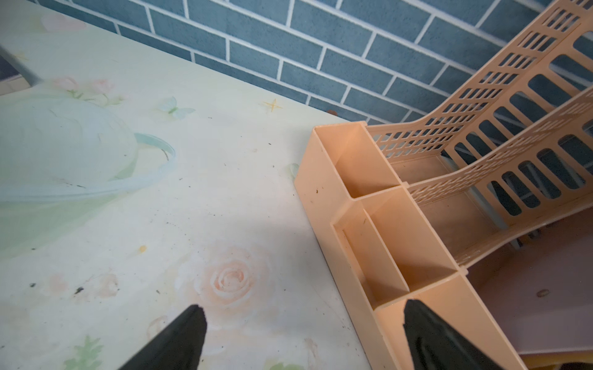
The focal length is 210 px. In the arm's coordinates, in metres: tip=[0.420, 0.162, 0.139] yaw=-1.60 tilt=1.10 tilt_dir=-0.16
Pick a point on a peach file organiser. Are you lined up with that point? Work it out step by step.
Peach file organiser: pixel (400, 208)
Going straight down, the gripper lands at: (269, 329)
Offset right in the picture ≈ 0.110 m
Offset up in the picture ≈ 0.091 m
Picture right, in the arm's axes = (cos(yaw), sin(yaw)) = (cos(-1.60), sin(-1.60)) = (-0.029, -1.000)
Picture up, in the arm's axes = (-sin(yaw), cos(yaw)) = (1.000, -0.029)
Move = offset right × picture right + offset up × picture up = 0.110 × (-0.029, -1.000) + 0.091 × (1.000, -0.029) = (0.088, -0.113) m
Goal = tip + move = (0.420, 0.162) + (0.088, -0.113) = (0.508, 0.049) m
Length of the move = √(0.088² + (-0.113)²) = 0.143 m
Lined up (within 0.02 m)? 0.143 ≥ 0.02, so no
